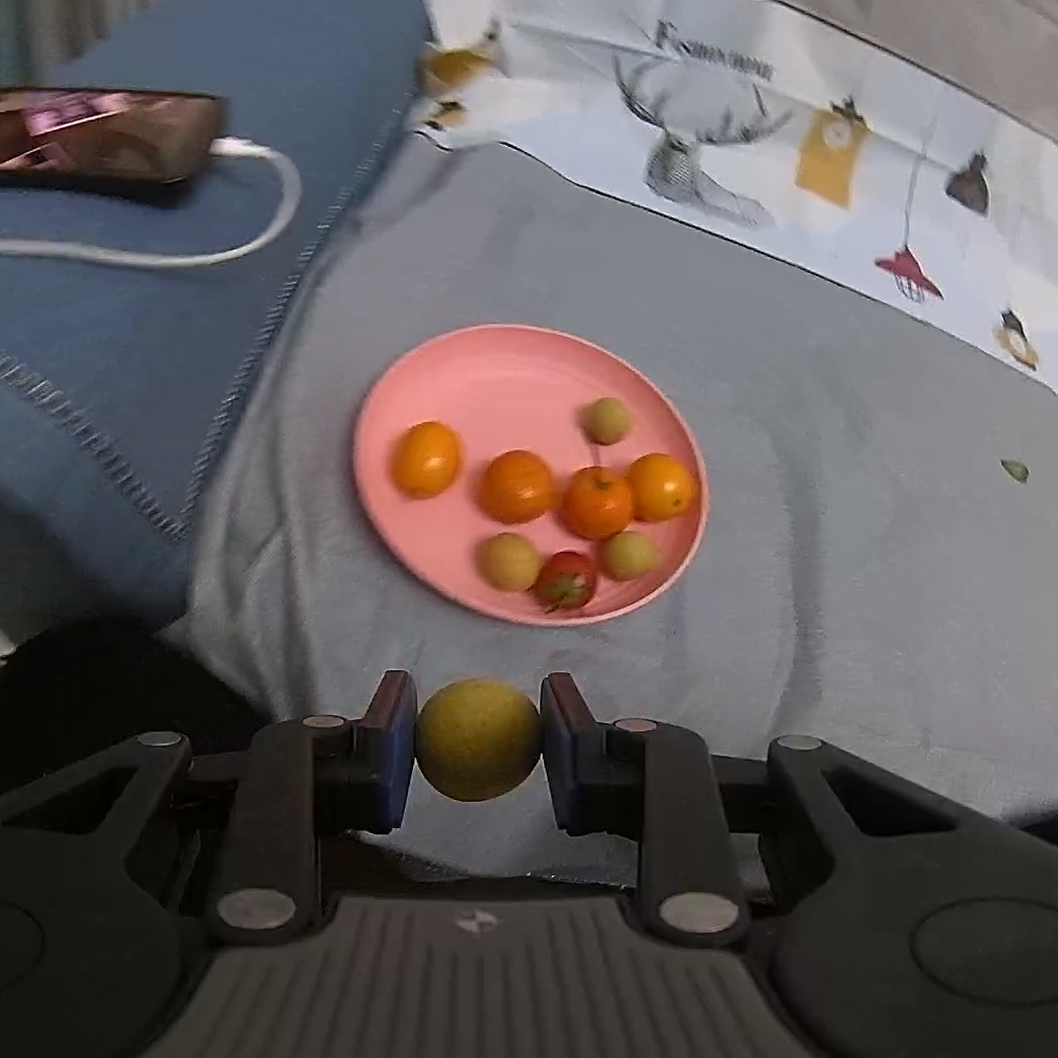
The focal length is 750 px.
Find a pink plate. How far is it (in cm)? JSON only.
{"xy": [510, 386], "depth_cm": 45.9}
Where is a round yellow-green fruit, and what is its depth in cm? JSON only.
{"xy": [477, 738], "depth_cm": 12.5}
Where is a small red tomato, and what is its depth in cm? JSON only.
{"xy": [566, 582], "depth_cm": 37.5}
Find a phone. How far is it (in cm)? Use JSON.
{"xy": [88, 139], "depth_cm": 28.8}
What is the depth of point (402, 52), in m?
0.529
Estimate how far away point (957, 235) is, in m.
0.647
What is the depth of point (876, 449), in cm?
49.9
